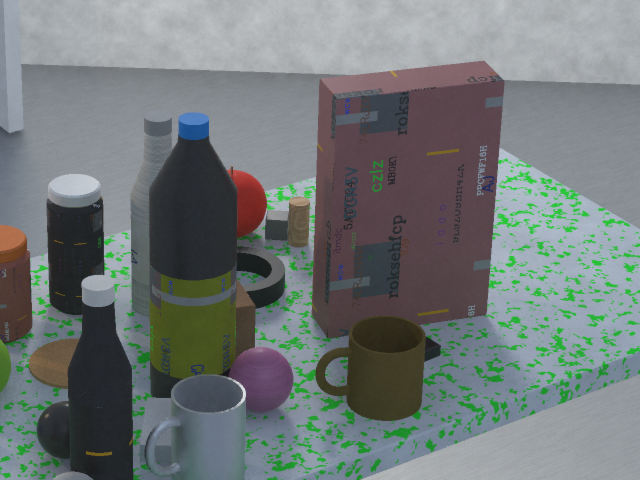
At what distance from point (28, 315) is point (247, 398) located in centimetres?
28.9

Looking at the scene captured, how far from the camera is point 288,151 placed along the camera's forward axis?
4.95m

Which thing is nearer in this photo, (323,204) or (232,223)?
(232,223)

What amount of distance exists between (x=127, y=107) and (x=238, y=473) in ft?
10.21

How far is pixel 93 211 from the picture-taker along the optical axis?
2331 mm

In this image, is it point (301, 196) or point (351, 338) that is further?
point (301, 196)

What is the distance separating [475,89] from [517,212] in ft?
1.29

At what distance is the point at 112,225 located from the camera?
4.61 metres

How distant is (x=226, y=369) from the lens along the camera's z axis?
2.22m

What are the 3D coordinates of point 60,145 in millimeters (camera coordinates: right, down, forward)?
(-592, -216, 4944)

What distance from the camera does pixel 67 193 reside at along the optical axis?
7.614 ft

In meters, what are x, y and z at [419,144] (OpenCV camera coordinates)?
(0.105, -0.101, 2.283)

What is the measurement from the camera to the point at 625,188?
4.84 m

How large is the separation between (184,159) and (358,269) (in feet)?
0.98

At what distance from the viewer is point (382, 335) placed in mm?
2256

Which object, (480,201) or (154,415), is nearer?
(154,415)

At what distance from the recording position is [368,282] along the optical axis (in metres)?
2.34
